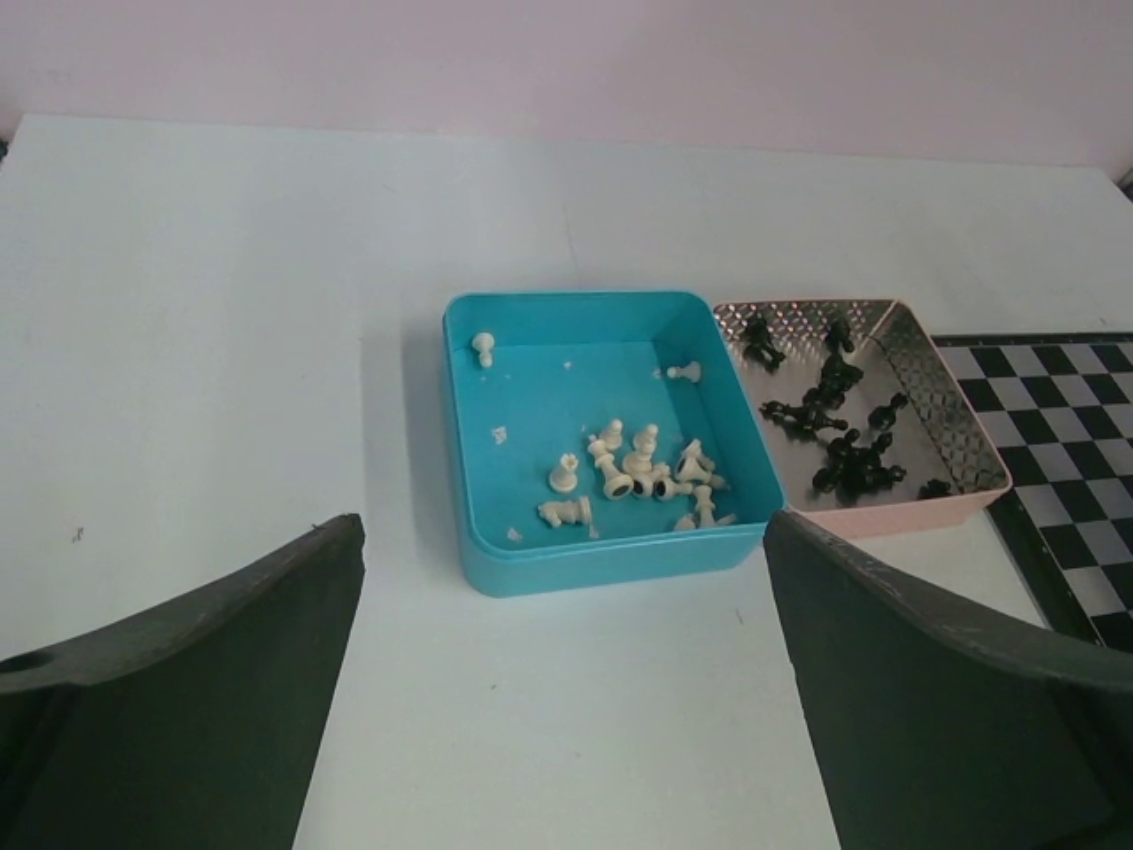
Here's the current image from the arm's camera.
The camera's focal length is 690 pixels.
Find the true width of the blue tray. (Unit: inches) 7.4 inches.
What distance separates the blue tray at x=585, y=358 from the chessboard at x=1052, y=394? (Unit: inches) 15.0 inches.
